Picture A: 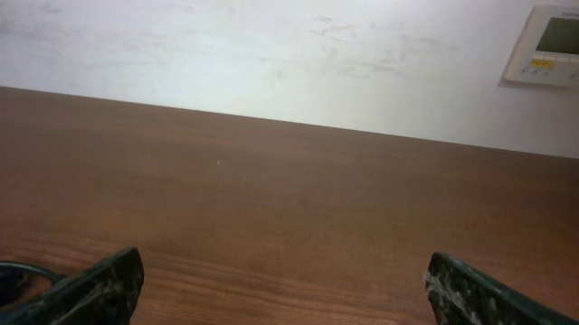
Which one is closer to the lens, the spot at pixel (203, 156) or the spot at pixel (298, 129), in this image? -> The spot at pixel (203, 156).
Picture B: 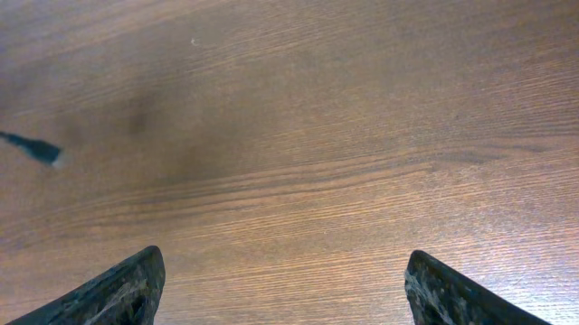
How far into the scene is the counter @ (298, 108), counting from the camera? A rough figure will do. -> 33 cm.
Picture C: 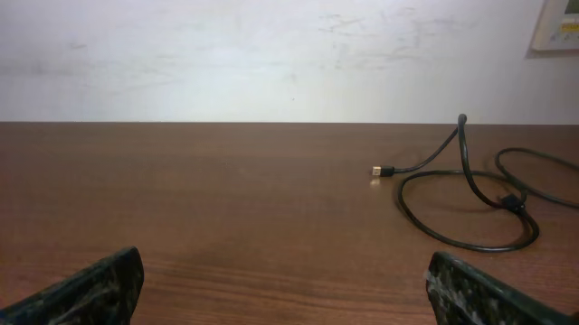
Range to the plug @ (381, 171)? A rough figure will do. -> 44 cm.
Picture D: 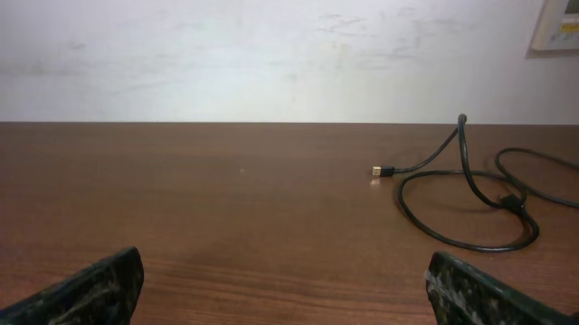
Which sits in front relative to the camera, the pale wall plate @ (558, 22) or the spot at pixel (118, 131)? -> The pale wall plate @ (558, 22).
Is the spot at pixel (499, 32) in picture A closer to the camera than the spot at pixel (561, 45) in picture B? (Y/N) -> N.
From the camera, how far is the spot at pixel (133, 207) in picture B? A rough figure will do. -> 34 cm.
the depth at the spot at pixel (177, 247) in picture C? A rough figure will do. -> 33 cm.
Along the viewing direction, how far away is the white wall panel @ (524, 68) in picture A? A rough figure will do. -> 52 cm.
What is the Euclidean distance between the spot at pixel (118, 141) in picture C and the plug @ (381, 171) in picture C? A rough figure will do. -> 51 cm.
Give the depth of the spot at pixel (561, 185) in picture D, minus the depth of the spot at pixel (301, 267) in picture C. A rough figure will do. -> 10 cm.
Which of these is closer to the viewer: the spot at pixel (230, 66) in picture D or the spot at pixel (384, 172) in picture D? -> The spot at pixel (384, 172) in picture D.
